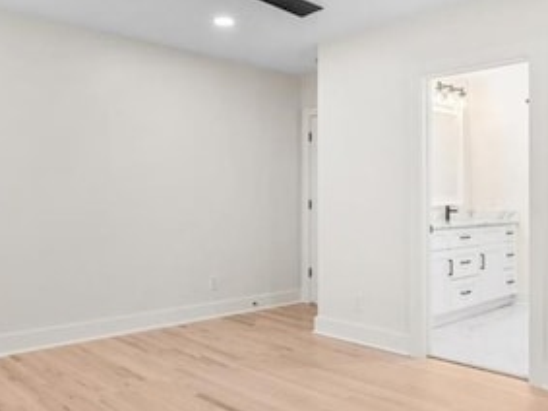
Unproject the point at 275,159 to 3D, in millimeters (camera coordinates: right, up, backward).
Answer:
(18, 496, -5731)

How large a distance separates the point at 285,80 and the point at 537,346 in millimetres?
3699

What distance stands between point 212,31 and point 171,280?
87.0 inches

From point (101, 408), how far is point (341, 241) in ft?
7.53

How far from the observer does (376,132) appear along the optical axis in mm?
4202

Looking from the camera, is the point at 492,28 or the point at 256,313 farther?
the point at 256,313

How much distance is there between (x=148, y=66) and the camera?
15.4ft

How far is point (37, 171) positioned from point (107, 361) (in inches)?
60.3

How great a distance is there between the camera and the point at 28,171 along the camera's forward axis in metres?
4.04

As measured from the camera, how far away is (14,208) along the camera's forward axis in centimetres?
398

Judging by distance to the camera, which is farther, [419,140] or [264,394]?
[419,140]

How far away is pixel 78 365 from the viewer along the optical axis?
12.1ft

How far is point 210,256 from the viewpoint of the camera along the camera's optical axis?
17.0 feet

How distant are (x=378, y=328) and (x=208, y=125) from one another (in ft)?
8.04

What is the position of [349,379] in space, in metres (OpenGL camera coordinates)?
(0.48, -1.10, -3.43)

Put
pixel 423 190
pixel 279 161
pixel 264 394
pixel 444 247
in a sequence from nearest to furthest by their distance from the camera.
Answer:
pixel 264 394 → pixel 423 190 → pixel 444 247 → pixel 279 161

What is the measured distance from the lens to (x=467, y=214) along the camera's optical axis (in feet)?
18.9

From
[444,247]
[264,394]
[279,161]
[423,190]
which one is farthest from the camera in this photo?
[279,161]

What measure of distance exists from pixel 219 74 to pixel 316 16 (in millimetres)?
1573

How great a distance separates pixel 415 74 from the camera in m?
3.92

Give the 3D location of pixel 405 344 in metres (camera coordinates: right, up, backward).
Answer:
(0.97, -1.02, -3.99)

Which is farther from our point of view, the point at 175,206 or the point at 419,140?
the point at 175,206

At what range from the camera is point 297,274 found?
598cm
